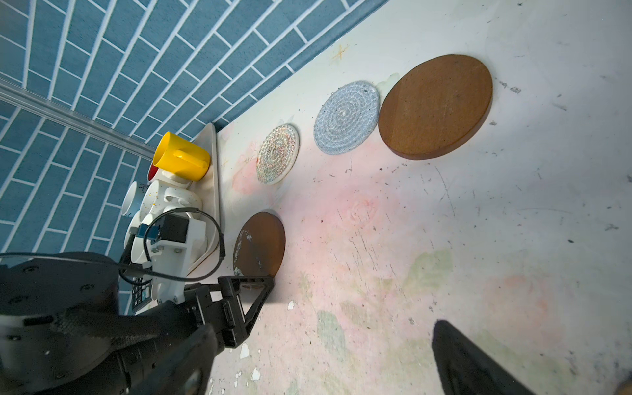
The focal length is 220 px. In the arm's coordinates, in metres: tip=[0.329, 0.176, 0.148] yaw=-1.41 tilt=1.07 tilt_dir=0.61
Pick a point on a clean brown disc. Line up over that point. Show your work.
Clean brown disc: pixel (437, 103)
Spot straight below the gripper: (416, 325)
Offset right in the image ≈ 0.062 m
Offset up in the image ≈ 0.194 m
Image right, in the arm's axes = (cos(yaw), sin(yaw)) = (cos(-1.41), sin(-1.41)) = (0.160, -0.987)
Image up, in the arm's axes = (-sin(yaw), cos(yaw)) = (0.987, 0.160)
Move = offset right × image right + offset up × image up = 0.062 × (0.160, -0.987) + 0.194 × (0.987, 0.160) = (0.201, -0.030) m
Goal = tip + move = (0.329, 0.176) + (0.201, -0.030) = (0.530, 0.146) m
Distance to move = √(0.201² + (-0.030)²) = 0.203 m
Lined up before the move (within 0.02 m)? 0.203 ≥ 0.02, so no
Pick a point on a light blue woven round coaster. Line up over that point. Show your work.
Light blue woven round coaster: pixel (345, 124)
Spot straight below the gripper: (416, 325)
Offset right in the image ≈ -0.047 m
Offset up in the image ≈ 0.233 m
Image right, in the arm's axes = (cos(yaw), sin(yaw)) = (cos(-1.41), sin(-1.41)) = (0.160, -0.987)
Image up, in the arm's axes = (-sin(yaw), cos(yaw)) = (0.987, 0.160)
Move = offset right × image right + offset up × image up = -0.047 × (0.160, -0.987) + 0.233 × (0.987, 0.160) = (0.222, 0.084) m
Goal = tip + move = (0.329, 0.176) + (0.222, 0.084) = (0.551, 0.260) m
Distance to move = √(0.222² + 0.084²) = 0.237 m
Lined up before the move (within 0.02 m)? 0.237 ≥ 0.02, so no
